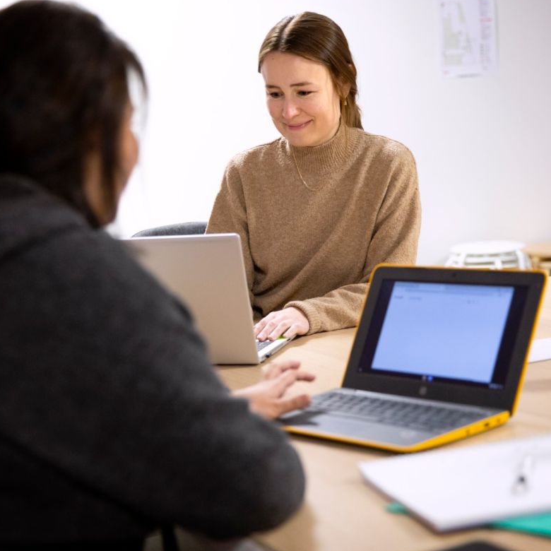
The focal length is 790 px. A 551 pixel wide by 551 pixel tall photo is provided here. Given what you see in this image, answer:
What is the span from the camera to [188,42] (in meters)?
3.63

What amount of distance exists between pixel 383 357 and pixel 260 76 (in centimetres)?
280

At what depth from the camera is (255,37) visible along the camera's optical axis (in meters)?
3.78

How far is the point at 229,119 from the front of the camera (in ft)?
12.4

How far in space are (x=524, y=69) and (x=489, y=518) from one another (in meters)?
4.23

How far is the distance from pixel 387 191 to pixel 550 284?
1.65ft

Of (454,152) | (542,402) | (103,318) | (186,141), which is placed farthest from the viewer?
(454,152)

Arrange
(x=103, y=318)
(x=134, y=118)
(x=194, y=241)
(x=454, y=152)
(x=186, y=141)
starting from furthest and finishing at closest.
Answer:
1. (x=454, y=152)
2. (x=186, y=141)
3. (x=194, y=241)
4. (x=134, y=118)
5. (x=103, y=318)

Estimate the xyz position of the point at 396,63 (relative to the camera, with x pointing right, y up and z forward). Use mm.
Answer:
(645, 1130, 4223)

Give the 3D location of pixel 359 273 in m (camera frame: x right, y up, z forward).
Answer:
(0.22, 0.01, 2.05)

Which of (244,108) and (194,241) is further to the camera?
(244,108)

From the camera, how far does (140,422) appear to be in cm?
71

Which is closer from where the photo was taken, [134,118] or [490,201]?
[134,118]

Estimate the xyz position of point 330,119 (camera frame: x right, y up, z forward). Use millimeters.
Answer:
(148, 415, 2113)

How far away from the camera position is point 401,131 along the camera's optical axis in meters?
4.29

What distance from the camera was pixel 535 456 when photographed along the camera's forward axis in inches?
36.1

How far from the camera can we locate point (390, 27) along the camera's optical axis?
13.7 ft

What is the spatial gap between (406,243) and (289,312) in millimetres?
401

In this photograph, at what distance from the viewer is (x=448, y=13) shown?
14.2 feet

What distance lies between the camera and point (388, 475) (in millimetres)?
921

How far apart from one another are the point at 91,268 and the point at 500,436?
62cm

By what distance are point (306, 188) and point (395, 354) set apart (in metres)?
0.97

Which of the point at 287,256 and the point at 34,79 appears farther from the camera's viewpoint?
the point at 287,256
